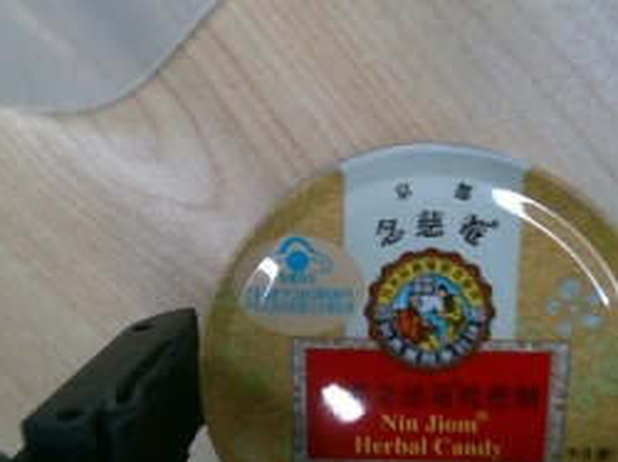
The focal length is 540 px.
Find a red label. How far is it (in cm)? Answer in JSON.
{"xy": [463, 413], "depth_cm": 7.9}
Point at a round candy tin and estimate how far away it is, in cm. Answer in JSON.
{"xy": [438, 349], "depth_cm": 7.7}
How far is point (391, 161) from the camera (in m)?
0.074
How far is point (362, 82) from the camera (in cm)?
9.2
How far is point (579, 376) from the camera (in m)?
0.077
